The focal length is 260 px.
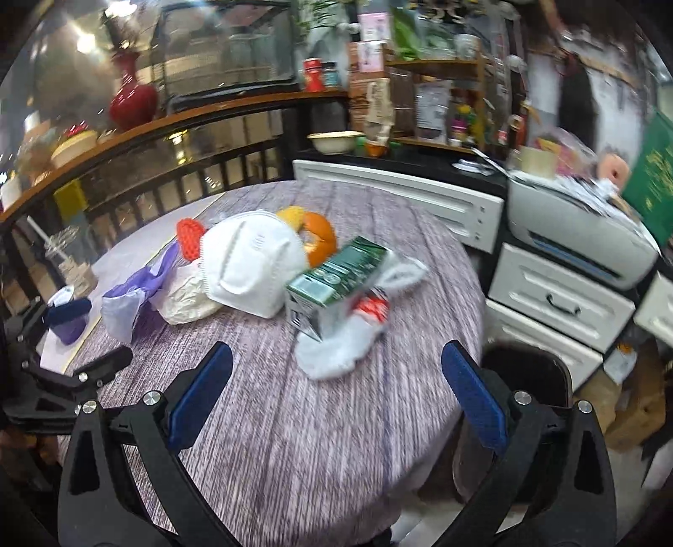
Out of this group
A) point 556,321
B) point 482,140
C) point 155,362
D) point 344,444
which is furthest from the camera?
point 482,140

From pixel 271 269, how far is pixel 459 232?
55.2 cm

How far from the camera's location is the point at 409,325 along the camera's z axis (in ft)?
0.787

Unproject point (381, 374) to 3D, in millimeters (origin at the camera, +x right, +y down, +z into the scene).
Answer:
(35, 84, 198)

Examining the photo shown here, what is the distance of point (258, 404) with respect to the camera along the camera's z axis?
18.1 centimetres

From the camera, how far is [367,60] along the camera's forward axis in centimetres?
76.1

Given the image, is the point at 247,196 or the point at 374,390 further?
the point at 247,196

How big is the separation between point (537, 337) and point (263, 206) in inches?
30.81

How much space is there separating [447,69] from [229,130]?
1.218m

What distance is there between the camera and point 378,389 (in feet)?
0.617

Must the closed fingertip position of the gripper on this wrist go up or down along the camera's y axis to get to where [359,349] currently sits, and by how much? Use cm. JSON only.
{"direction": "down", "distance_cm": 2.3}

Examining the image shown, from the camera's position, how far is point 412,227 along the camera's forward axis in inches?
16.00

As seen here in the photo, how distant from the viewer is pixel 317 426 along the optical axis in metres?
0.165

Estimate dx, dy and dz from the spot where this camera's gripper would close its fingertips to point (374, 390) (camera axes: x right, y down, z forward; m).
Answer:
(0.028, 0.056, 0.058)

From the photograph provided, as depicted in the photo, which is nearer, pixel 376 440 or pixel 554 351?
pixel 376 440

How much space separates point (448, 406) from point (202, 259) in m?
0.265

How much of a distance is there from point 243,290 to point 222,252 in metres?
0.045

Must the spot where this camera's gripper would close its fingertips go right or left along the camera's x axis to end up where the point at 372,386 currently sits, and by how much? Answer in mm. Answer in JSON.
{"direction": "right", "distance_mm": 26}

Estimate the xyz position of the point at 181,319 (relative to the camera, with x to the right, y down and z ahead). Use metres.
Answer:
(-0.167, 0.051, 0.237)

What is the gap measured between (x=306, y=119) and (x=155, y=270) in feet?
4.402

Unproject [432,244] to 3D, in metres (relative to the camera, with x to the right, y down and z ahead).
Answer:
(0.137, -0.040, 0.358)

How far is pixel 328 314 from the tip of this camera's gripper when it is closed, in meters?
0.072

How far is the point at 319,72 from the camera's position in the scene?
2.836ft

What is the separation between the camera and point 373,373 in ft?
0.660

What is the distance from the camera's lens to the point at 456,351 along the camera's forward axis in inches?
3.91

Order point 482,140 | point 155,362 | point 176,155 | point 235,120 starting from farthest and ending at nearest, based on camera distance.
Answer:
point 235,120 → point 176,155 → point 482,140 → point 155,362

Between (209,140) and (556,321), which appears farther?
(209,140)
